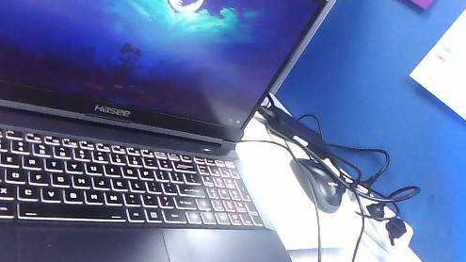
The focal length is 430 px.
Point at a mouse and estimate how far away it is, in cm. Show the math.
Position in the image: (313, 176)
Edges: (291, 160), (339, 205)
Size in pixels = sqrt((339 - 291)**2 + (205 - 160)**2) = 66 px
True size ~ 10.3 cm
Depth = focal length * true size / size in pixels = 430 * 10.3 / 66 = 67.1 cm
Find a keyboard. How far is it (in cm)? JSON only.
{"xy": [13, 173], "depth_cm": 36.6}
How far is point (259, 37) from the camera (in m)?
0.500
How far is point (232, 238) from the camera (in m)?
0.444
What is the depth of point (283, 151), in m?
0.711
